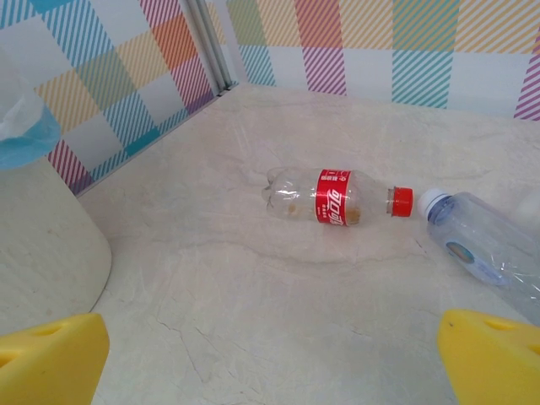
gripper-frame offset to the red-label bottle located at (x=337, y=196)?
Move 0.071 m to the right, 0.070 m down and 0.240 m forward.
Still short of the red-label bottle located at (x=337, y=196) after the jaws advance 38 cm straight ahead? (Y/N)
N
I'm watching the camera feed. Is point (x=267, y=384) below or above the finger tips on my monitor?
In the picture, point (x=267, y=384) is below the finger tips.
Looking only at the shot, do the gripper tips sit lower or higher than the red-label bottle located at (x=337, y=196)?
The gripper tips are lower in the shot.
